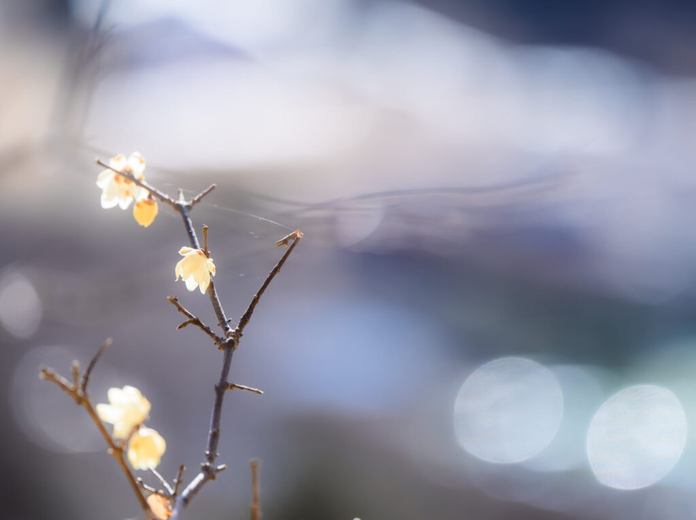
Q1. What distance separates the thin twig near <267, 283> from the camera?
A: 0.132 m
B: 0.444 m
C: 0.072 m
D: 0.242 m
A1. D

